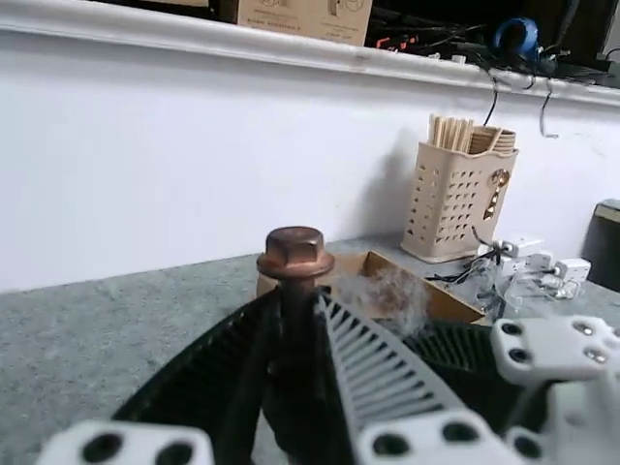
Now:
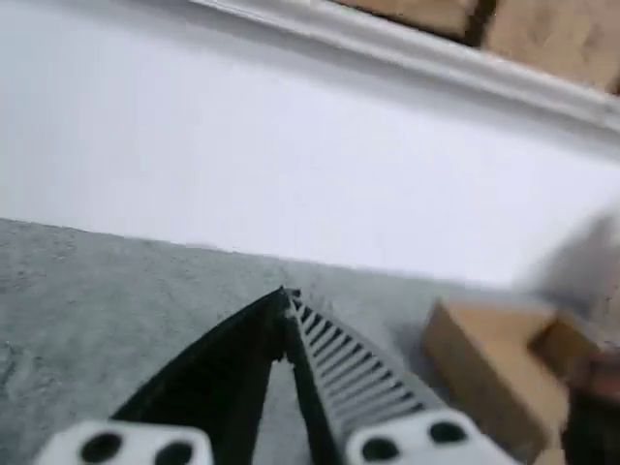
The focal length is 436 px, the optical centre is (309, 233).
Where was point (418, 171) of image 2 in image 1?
[215, 154]
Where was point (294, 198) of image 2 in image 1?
[89, 213]
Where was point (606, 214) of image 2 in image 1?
[395, 151]
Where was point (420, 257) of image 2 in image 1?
[246, 234]
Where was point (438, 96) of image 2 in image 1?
[207, 76]
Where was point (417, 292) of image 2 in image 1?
[251, 268]
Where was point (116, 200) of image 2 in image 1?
out of view
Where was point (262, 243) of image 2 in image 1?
[69, 271]
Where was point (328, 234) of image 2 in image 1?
[143, 240]
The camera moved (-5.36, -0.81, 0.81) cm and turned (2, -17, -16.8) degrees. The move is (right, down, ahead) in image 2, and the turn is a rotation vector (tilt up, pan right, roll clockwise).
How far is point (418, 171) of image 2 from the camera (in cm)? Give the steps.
Same point in image 1: (215, 154)
Lens distortion: small
Without the rotation = (215, 154) rotated by (-2, 17, 16.8) degrees = (368, 166)
Disparity in x = 368 - 418 = -50 px
Pixels from centre = 368 - 309 = 59 px
Depth = (focal length × move right - pixels from centre × move ahead) / disparity = (436 × (-5.36) - 59 × 0.81) / (-50) = (-2336.96 - 47.79) / (-50) = -2384.75 / (-50) = 47.7 cm
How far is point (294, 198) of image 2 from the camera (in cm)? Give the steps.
Same point in image 1: (89, 213)
Lens distortion: small
Without the rotation = (89, 213) rotated by (-2, 17, 16.8) degrees = (244, 190)
Disparity in x = 244 - 294 = -50 px
Pixels from centre = 244 - 309 = -65 px
Depth = (focal length × move right - pixels from centre × move ahead) / disparity = (436 × (-5.36) - (-65) × 0.81) / (-50) = (-2336.96 - (-52.65)) / (-50) = -2284.31 / (-50) = 45.7 cm
